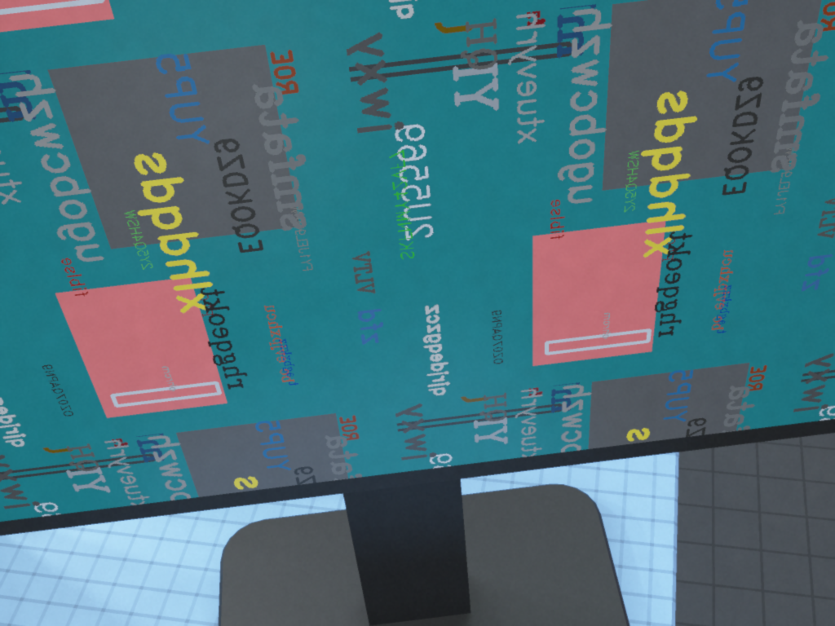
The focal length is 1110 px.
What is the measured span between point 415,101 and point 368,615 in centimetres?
32.7

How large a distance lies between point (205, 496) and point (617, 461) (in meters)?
0.284

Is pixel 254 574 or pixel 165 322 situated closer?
pixel 165 322

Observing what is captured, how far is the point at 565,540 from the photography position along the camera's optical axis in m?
0.628

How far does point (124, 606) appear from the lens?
63.0cm

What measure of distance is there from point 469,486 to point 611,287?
275 mm

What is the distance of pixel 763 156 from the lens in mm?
388

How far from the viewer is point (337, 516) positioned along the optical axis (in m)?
0.651

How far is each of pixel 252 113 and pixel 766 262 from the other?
0.203 m

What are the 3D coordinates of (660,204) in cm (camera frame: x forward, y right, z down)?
(39.9, 8.7, -3.9)

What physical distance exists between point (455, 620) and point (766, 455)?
994 mm

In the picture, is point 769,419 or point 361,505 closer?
point 769,419

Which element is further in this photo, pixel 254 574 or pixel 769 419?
pixel 254 574

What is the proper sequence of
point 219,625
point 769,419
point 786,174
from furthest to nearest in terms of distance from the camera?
point 219,625 > point 769,419 > point 786,174

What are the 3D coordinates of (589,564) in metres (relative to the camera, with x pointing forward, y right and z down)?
(0.615, 0.095, 0.139)

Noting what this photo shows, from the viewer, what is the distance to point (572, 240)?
407 mm

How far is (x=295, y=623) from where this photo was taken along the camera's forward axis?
0.603 m

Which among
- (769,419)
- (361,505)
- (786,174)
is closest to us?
(786,174)

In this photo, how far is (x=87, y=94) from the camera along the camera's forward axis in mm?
346

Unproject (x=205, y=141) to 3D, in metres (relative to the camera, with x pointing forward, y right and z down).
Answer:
(0.362, -0.069, -0.056)

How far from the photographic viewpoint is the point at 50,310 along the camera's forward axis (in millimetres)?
406

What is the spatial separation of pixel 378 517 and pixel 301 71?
0.253m

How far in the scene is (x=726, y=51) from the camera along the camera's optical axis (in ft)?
1.172
